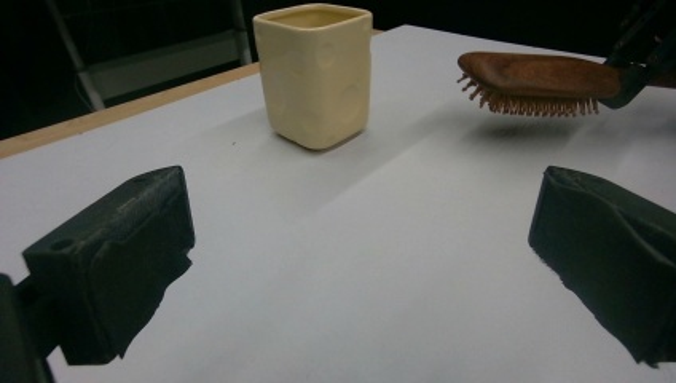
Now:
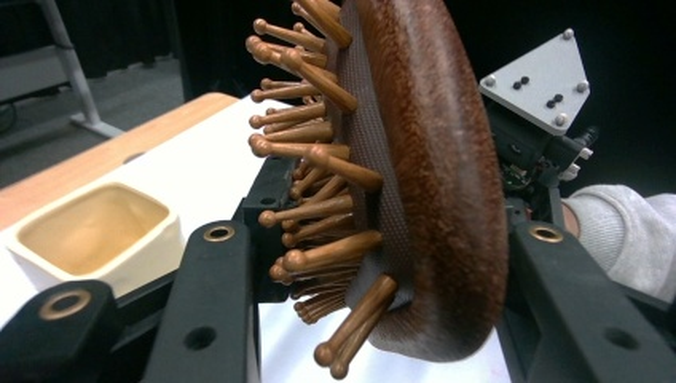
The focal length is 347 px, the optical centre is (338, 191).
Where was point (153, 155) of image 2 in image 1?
hidden
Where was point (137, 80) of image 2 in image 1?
hidden
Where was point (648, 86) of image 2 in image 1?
out of view
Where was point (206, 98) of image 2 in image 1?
hidden
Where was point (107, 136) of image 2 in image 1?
hidden
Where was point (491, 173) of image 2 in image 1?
moved
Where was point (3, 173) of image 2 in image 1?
hidden
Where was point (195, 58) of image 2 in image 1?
hidden
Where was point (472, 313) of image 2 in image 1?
on the gripper
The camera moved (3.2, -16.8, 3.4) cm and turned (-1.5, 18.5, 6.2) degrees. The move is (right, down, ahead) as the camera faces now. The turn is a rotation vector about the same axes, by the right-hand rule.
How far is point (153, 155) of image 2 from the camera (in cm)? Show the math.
In image 1: hidden, so can't triangulate
Estimated depth ≈ 47.5 cm
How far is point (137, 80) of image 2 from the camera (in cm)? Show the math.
In image 1: hidden, so can't triangulate
Estimated depth ≈ 205.3 cm
